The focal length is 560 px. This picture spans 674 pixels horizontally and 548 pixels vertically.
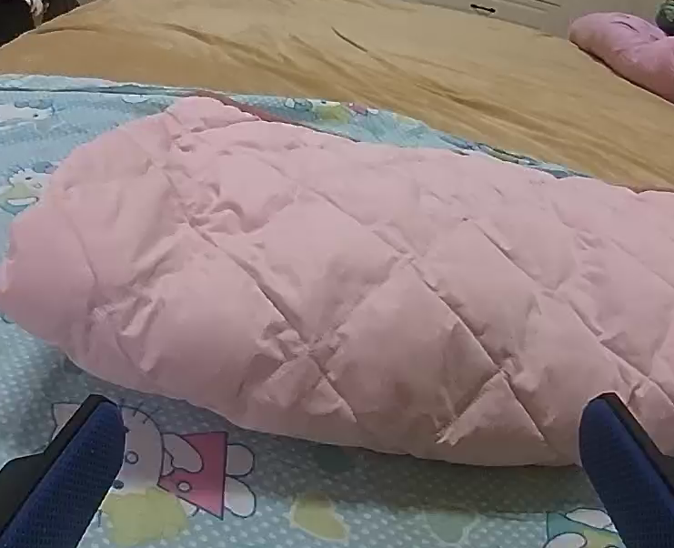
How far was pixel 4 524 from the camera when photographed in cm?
6.9

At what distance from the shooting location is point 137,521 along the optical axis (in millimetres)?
247

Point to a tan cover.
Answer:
(350, 52)

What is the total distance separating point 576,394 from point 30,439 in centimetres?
29.9

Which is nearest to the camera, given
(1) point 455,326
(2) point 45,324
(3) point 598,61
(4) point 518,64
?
(2) point 45,324

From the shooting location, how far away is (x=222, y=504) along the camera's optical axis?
265mm

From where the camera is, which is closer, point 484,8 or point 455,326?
point 455,326

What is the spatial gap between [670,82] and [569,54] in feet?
1.108

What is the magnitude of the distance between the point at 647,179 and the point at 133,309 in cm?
74.2

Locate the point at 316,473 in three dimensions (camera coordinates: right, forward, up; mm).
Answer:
(-12, 292, -109)

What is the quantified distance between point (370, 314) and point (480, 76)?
87.1 cm

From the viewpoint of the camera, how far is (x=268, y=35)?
1.007 meters

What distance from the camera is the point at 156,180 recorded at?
0.306 m

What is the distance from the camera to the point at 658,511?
0.252 ft

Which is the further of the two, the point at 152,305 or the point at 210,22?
the point at 210,22

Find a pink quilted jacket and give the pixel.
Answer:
(405, 298)

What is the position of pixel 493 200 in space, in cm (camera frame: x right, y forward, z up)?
(10.9, 37.8, 5.1)

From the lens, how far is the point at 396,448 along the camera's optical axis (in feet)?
0.937

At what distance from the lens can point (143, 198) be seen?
287mm
